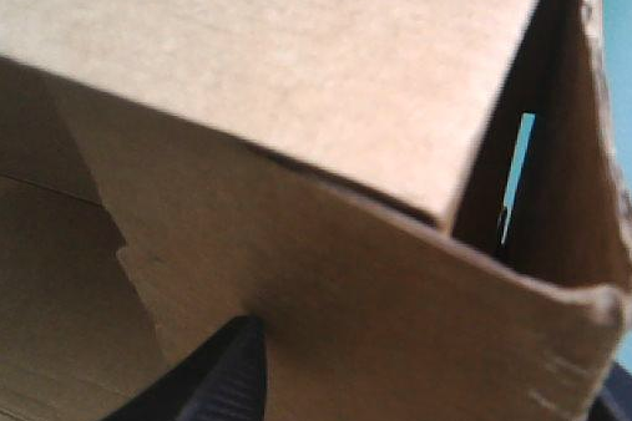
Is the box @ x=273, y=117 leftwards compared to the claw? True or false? True
